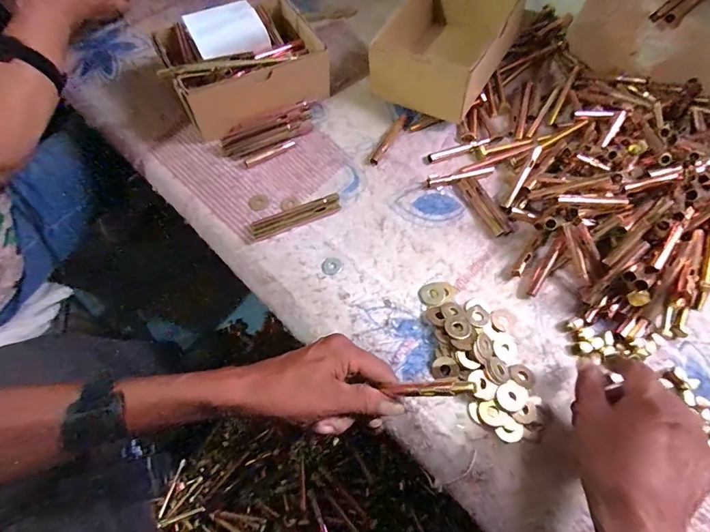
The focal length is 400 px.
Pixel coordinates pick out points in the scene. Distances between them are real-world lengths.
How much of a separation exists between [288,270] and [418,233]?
5.98 inches

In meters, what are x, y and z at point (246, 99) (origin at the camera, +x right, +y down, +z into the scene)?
(-0.129, -0.197, 0.473)

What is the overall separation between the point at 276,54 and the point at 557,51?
0.402 metres

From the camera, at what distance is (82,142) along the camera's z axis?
0.603 m

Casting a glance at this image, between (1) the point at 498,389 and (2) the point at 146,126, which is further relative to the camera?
(2) the point at 146,126

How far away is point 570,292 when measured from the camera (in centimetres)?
42.7

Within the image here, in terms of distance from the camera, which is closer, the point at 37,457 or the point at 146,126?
the point at 37,457

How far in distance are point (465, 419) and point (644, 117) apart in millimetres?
425

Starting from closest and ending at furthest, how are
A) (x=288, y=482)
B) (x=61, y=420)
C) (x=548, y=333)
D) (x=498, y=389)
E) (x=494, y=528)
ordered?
(x=61, y=420)
(x=494, y=528)
(x=498, y=389)
(x=548, y=333)
(x=288, y=482)

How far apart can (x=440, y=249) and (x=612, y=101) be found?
0.993 feet

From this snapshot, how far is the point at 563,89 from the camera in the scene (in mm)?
547

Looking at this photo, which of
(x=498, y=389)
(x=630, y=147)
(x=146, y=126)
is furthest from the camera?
(x=146, y=126)

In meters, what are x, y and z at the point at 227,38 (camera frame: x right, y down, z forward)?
(-0.154, -0.275, 0.482)

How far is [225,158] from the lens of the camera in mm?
485

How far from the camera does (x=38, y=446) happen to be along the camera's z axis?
27.6 centimetres

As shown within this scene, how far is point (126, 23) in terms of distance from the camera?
0.564 meters

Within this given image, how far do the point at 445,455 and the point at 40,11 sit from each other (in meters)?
0.710

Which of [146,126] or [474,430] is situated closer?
[474,430]

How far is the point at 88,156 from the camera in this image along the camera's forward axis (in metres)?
0.612

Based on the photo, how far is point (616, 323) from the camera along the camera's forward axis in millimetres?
402

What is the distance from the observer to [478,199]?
472 millimetres

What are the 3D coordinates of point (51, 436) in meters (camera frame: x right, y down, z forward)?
(-0.210, 0.118, 0.277)

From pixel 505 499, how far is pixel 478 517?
0.027 m
